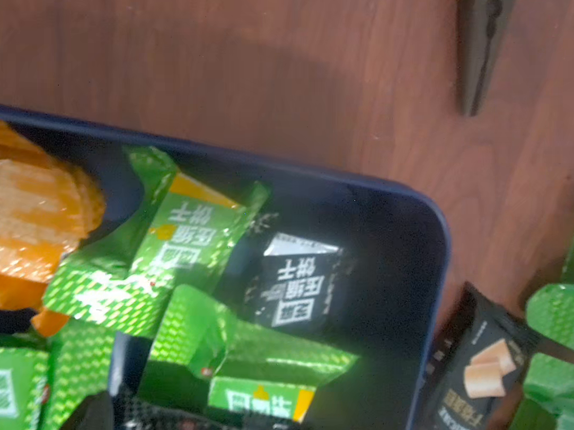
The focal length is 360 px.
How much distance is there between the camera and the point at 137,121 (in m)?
0.145

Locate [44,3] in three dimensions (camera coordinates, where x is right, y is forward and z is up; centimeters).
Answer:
(-9.8, 12.6, 8.1)

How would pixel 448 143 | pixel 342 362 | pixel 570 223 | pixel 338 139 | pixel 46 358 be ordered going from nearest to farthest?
pixel 46 358 → pixel 342 362 → pixel 338 139 → pixel 448 143 → pixel 570 223

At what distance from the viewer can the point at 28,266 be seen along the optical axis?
12.0cm

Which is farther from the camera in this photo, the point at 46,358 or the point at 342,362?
the point at 342,362

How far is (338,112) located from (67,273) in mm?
137

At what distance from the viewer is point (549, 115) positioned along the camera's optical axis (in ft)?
0.710

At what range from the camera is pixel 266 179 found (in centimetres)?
16.6

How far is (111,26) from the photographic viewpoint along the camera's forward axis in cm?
13.6

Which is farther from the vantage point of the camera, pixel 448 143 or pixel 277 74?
pixel 448 143

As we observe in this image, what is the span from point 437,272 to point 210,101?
0.359ft

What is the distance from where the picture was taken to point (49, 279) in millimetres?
123

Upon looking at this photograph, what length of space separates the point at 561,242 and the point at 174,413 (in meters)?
0.224

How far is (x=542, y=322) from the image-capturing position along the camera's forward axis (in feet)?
0.744

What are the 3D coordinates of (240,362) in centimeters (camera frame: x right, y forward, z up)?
(-2.0, 14.4, -5.5)

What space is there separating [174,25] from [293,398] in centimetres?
15.5

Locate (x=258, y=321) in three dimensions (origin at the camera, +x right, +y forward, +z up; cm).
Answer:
(-1.3, 15.2, -4.1)

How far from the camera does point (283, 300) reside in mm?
156

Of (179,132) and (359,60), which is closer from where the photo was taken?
(179,132)

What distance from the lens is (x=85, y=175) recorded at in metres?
0.127

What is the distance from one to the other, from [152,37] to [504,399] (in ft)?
0.872

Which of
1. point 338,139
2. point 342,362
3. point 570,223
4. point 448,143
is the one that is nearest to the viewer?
point 342,362

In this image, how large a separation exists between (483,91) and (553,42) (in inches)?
1.96
